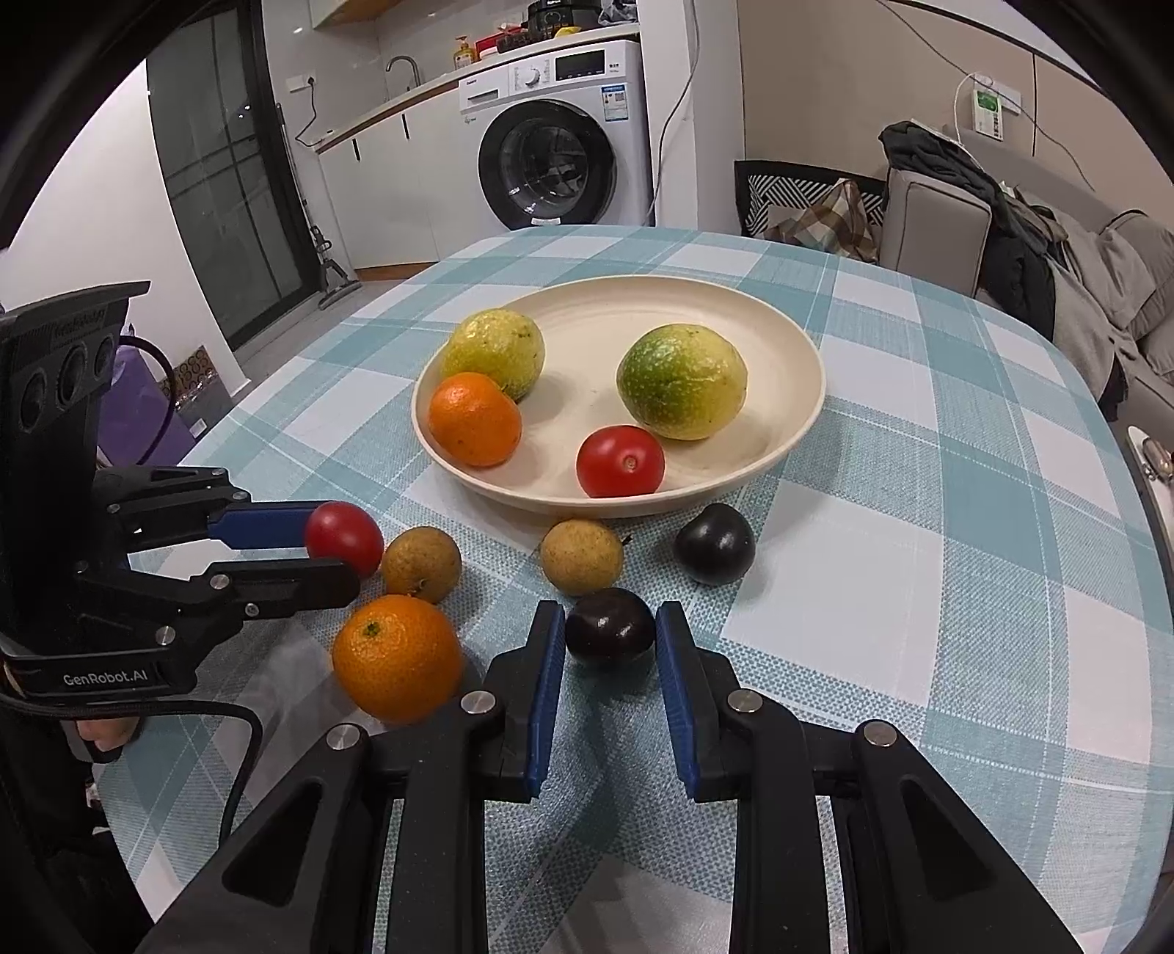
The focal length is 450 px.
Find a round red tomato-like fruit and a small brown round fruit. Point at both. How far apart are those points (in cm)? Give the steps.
Round red tomato-like fruit: at (621, 461), depth: about 14.9 cm
Small brown round fruit: at (422, 561), depth: about 13.8 cm
Gap in the image plane: about 7.3 cm
Depth gap = 14.9 - 13.8 = 1.1 cm
Distance = sqrt(gap in the image plane^2 + depth gap^2) = sqrt(7.3^2 + 1.1^2) = 7.4 cm
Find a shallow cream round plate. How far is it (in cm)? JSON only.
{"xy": [593, 319], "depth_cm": 26.9}
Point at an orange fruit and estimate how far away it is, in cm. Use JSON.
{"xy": [397, 657], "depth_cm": 10.7}
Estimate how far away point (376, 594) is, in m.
0.158
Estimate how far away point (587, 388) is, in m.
0.223
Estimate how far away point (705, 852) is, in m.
0.093
